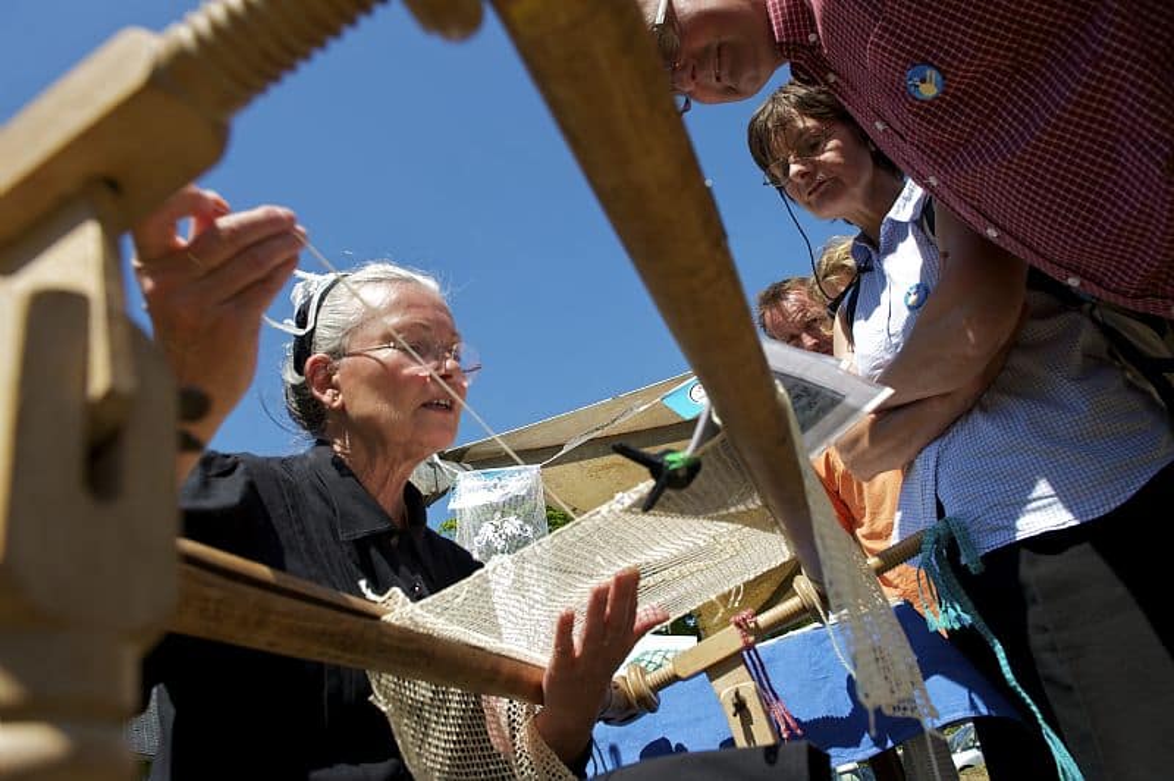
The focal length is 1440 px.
Measure the straight-line distance from the person in orange shirt at (813, 333) to the wooden beam at (329, 627).
A) 3.76m
B) 2.01m
C) 13.20m
D) 7.05m
B
When you look at this picture and think about how far things are from the camera, which would you say is nearer, the person in orange shirt at (813, 333) or the wooden beam at (329, 627)?
A) the person in orange shirt
B) the wooden beam
B
